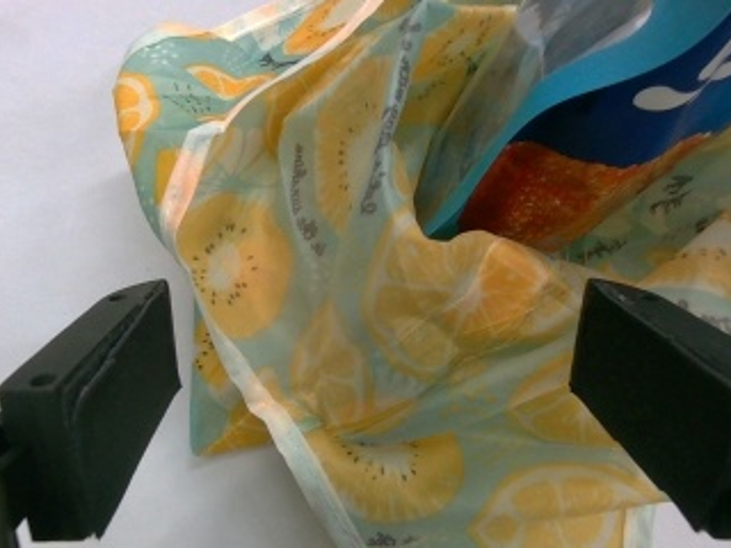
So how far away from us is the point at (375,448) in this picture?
The depth is 14.7cm.
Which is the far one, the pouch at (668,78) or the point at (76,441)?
I'd go with the pouch at (668,78).
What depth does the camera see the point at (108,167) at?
The point at (108,167) sits about 20.2cm away.
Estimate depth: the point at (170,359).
Around 9.2cm.
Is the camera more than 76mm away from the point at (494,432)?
Yes.
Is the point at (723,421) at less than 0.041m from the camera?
No.
